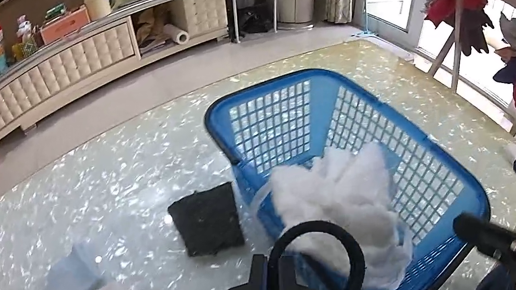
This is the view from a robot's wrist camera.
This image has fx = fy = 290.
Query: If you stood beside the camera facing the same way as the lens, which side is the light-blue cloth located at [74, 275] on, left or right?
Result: left
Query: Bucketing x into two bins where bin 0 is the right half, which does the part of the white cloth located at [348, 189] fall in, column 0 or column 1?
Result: column 0
